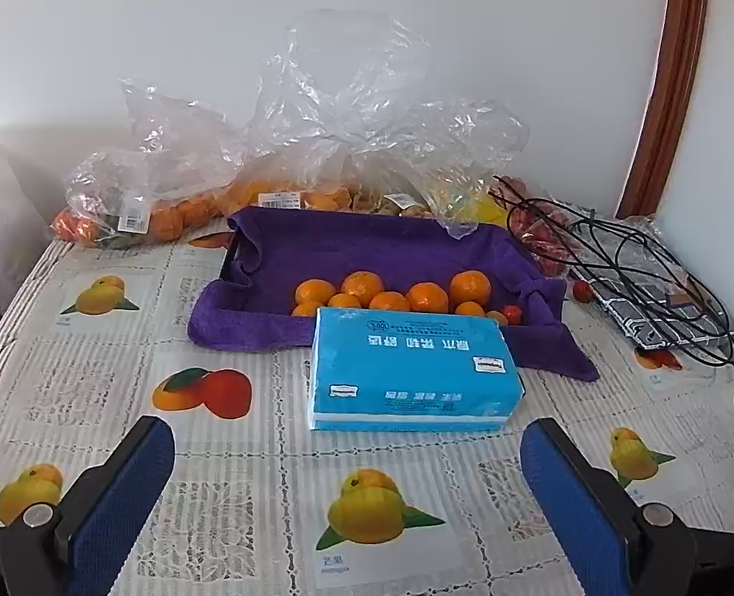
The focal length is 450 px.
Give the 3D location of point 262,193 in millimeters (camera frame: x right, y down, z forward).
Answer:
(-132, -133, 542)

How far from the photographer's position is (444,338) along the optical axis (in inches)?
13.36

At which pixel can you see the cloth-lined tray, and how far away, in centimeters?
(356, 244), 54.4 centimeters

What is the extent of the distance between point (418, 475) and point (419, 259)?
0.959 ft

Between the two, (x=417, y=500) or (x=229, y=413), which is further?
(x=229, y=413)

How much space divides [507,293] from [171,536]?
42.0cm

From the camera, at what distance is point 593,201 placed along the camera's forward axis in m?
0.766

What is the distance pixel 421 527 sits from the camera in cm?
26.8

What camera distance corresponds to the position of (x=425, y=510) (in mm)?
281

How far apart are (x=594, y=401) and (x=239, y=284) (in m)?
0.367

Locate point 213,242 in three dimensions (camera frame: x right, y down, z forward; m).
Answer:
(-0.187, -0.068, 0.518)

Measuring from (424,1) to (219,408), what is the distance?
1.891ft

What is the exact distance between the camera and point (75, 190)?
0.422 metres

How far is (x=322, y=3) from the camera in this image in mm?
506

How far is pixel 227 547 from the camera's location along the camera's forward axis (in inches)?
9.34

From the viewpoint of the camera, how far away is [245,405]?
33.5 centimetres

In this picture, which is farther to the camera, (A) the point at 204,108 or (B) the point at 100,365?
(A) the point at 204,108

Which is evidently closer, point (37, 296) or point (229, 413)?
point (229, 413)
